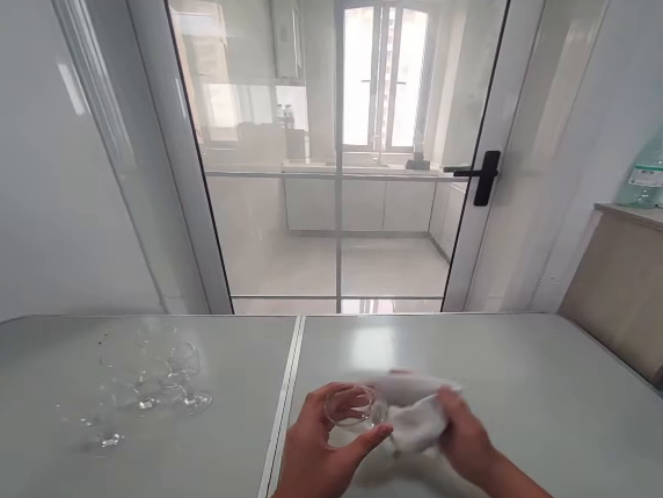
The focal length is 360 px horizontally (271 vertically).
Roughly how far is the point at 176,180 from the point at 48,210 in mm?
1058

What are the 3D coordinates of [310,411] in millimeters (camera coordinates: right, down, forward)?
(-21, 219, 349)

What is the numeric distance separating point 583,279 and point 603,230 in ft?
0.483

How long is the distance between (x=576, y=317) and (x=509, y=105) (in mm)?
657

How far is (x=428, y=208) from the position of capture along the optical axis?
301.6cm

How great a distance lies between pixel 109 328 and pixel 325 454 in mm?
625

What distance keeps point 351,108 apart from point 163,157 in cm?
257.2

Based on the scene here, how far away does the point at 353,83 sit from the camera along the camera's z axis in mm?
3096

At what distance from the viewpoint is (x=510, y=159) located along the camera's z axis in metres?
0.879

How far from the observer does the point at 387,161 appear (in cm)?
314.8

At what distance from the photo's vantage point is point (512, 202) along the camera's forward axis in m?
0.890

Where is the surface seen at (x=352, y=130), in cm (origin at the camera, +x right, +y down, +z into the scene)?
(19.3, -133.2, 321.2)

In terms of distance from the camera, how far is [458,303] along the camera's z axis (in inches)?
42.98

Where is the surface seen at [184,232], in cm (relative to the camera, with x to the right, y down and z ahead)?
(-38.8, -5.5, 101.5)

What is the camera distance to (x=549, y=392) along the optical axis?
0.662 metres

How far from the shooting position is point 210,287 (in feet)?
3.633

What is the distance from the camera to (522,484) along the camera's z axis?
31.3 centimetres
